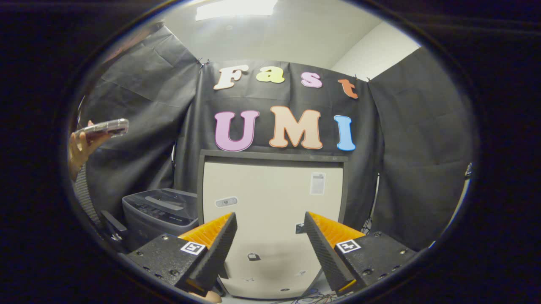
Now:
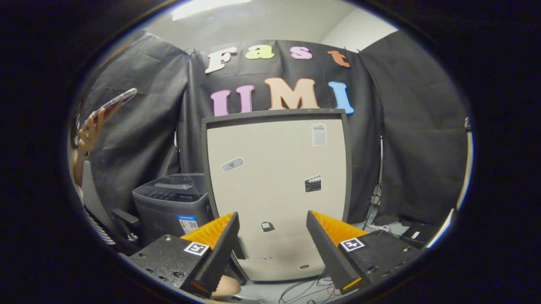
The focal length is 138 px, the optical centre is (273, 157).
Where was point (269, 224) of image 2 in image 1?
[255, 256]
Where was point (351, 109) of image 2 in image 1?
[353, 146]
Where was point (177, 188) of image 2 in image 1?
[168, 207]
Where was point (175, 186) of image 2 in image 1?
[166, 205]
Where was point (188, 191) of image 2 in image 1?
[179, 213]
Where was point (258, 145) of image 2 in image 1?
[254, 188]
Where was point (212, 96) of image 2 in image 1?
[216, 116]
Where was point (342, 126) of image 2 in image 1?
[343, 173]
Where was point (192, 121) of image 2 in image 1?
[193, 138]
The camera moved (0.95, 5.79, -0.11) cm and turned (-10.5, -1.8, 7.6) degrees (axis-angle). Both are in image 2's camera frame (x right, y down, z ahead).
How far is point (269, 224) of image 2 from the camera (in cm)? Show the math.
In image 1: (255, 256)
Lens distortion: too large to triangulate
Estimated depth ≈ 31.7 cm
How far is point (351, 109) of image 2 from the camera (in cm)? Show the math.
In image 1: (353, 146)
Lens distortion: too large to triangulate
Estimated depth ≈ 79.7 cm
